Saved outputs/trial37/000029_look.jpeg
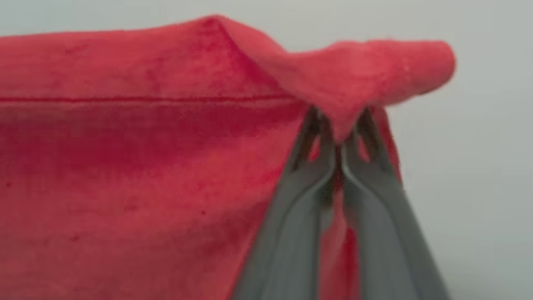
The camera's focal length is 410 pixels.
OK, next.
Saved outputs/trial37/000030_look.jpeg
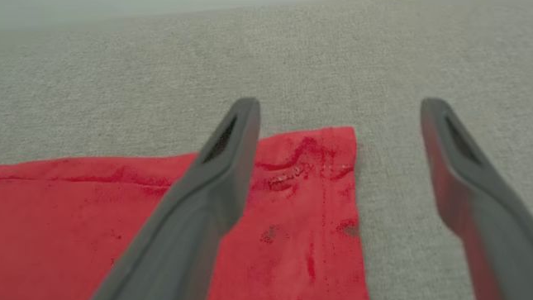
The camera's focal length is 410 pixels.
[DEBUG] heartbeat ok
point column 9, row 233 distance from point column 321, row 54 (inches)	9
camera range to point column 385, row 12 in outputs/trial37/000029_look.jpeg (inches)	21
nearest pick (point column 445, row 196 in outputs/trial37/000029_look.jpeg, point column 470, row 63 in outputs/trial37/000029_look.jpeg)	point column 470, row 63 in outputs/trial37/000029_look.jpeg
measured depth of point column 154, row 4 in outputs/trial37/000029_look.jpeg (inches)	26
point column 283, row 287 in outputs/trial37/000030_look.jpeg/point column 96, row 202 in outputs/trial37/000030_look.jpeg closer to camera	point column 283, row 287 in outputs/trial37/000030_look.jpeg
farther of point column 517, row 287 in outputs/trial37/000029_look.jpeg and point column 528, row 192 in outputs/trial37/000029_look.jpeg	point column 517, row 287 in outputs/trial37/000029_look.jpeg
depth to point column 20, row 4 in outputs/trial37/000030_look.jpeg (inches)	23
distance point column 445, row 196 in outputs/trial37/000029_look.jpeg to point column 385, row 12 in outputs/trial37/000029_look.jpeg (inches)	12
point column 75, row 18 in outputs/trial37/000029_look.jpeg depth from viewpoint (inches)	29
